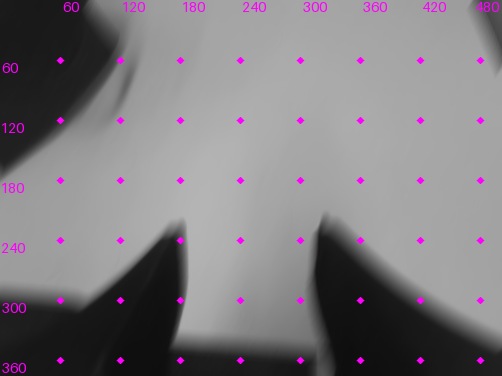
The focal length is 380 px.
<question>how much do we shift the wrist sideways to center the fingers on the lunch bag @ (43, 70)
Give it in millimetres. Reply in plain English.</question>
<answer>The horizontal offset in the image from the tool tip to the lunch bag @ (43, 70) is 187 millimeters left.</answer>
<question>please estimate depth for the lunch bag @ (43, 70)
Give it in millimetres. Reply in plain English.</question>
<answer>The estimated depth of the lunch bag @ (43, 70) from the camera is 364 millimeters.</answer>
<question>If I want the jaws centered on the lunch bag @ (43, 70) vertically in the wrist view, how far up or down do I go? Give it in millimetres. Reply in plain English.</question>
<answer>Aligning the fingers with the lunch bag @ (43, 70), as seen in the wrist camera, takes a vertical move of 10 millimeters up.</answer>
